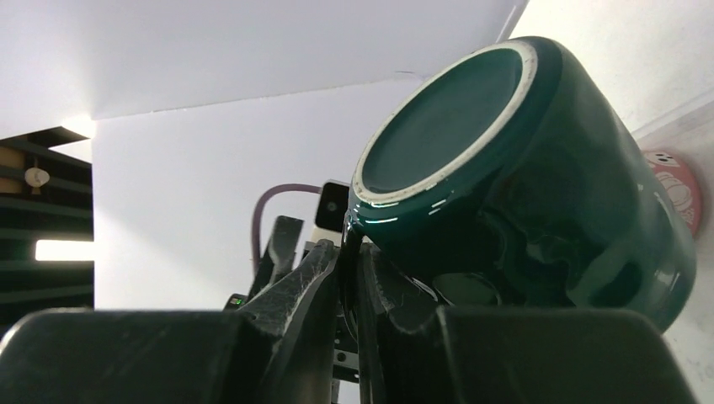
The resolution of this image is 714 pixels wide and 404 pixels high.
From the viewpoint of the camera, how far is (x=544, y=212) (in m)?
0.10

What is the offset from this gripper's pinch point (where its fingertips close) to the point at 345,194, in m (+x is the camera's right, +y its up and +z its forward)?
(-0.005, 0.024, 0.170)

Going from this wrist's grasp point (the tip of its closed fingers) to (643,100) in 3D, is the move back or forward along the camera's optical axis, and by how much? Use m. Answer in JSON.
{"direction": "forward", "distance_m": 0.157}

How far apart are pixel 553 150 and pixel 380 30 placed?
0.63 m

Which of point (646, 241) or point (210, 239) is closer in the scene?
point (646, 241)

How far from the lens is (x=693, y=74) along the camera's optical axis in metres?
0.26

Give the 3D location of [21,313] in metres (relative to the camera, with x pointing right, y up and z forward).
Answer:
(-1.457, -0.491, 1.580)

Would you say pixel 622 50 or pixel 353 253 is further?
pixel 622 50

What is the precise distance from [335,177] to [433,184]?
2.389 feet

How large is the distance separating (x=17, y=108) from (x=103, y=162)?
0.18 m

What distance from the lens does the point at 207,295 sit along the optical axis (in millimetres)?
814

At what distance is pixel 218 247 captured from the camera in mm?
824

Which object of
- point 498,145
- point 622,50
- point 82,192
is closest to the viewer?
point 498,145

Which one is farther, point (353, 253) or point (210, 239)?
point (210, 239)

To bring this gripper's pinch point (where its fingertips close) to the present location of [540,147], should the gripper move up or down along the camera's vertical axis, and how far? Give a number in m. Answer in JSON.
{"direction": "up", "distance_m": 0.032}

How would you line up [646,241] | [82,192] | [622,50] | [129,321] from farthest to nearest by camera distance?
[82,192] > [622,50] > [646,241] > [129,321]

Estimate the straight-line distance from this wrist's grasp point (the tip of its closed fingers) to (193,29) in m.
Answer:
0.60

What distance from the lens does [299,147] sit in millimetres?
834

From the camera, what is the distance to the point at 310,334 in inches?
2.89

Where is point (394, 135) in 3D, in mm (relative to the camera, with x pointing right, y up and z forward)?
(15, 25, 137)

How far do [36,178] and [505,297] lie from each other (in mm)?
2383

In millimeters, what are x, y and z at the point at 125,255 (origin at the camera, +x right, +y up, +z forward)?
(-532, -125, 841)

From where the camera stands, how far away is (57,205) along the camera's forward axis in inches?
76.64

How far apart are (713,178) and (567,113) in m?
0.24

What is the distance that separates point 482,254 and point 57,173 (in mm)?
2546

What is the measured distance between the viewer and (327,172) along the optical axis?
2.700 feet

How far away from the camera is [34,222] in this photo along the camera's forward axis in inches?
69.92
